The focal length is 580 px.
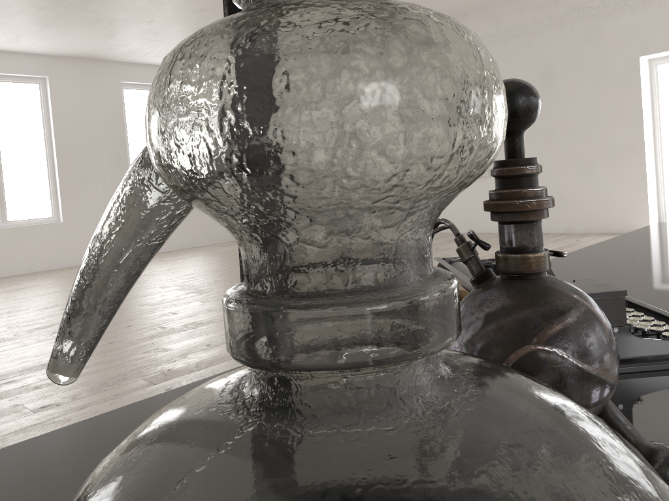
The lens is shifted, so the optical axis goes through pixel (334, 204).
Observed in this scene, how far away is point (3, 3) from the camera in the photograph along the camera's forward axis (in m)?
7.54

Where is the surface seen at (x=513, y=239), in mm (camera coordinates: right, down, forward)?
(126, 25, 406)

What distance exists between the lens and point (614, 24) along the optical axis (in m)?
8.62

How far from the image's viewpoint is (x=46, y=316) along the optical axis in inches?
234

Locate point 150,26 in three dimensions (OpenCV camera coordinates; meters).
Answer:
(-2.89, -2.80, 9.08)

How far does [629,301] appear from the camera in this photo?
876mm

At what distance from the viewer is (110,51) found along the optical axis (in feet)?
34.2

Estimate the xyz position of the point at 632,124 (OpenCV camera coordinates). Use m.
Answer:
(4.41, -1.19, 8.56)

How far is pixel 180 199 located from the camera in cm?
19

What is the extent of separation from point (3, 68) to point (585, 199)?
9894mm

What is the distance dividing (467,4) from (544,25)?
130 cm

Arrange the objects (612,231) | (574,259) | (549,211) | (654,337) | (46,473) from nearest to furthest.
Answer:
(46,473) < (654,337) < (574,259) < (612,231) < (549,211)

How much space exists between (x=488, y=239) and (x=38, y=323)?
6579 millimetres

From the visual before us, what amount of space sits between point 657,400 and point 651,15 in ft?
30.2

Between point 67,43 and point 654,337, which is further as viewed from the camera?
point 67,43

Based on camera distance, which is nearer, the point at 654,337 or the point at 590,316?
the point at 590,316

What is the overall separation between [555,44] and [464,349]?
9880 millimetres

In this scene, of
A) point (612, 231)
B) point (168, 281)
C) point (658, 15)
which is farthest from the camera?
point (612, 231)

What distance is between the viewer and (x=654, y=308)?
82cm

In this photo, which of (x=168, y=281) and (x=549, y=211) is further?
(x=549, y=211)

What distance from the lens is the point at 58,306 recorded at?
21.3ft

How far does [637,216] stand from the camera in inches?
339

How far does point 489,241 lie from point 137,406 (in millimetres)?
8835
